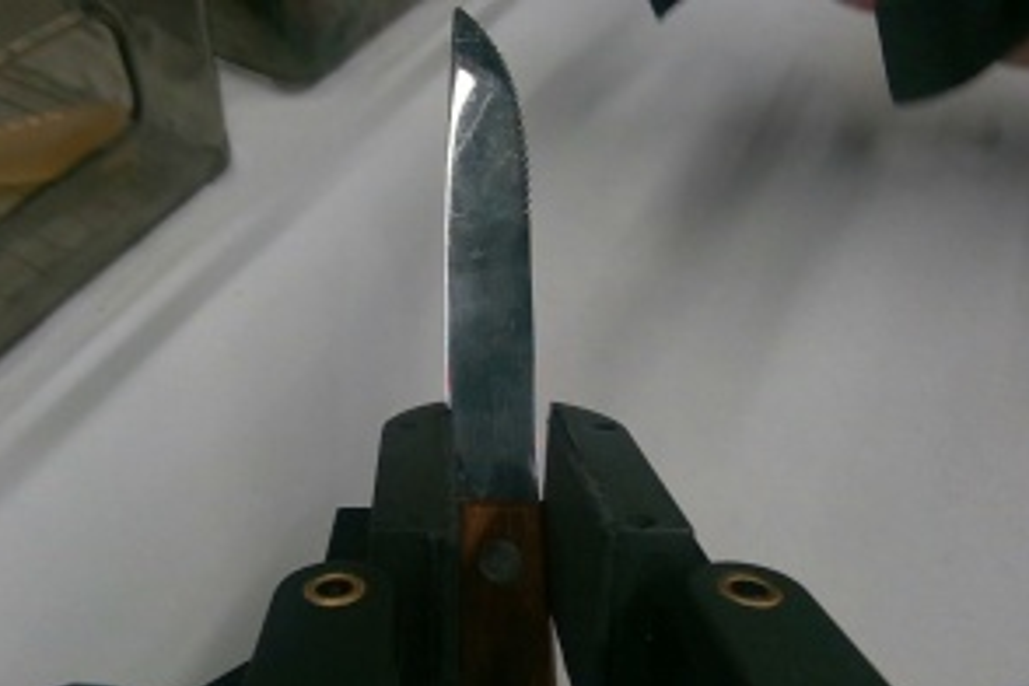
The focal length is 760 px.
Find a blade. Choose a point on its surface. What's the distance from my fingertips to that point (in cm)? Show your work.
Where the fingertips would meet: pixel (499, 462), depth ≈ 11.2 cm
Blade: pixel (488, 285), depth ≈ 10.6 cm
Forward = object depth − fingertip depth = 10.6 − 11.2 = -0.6 cm
Right of the fingertips ≈ -0.2 cm
Down from the fingertips ≈ -2.5 cm
Total distance = √(forward² + right² + down²) = √((-0.6)² + (-0.2)² + (-2.5)²) = 2.6 cm
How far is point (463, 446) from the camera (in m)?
0.10
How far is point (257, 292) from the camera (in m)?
0.20
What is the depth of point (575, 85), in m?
0.27
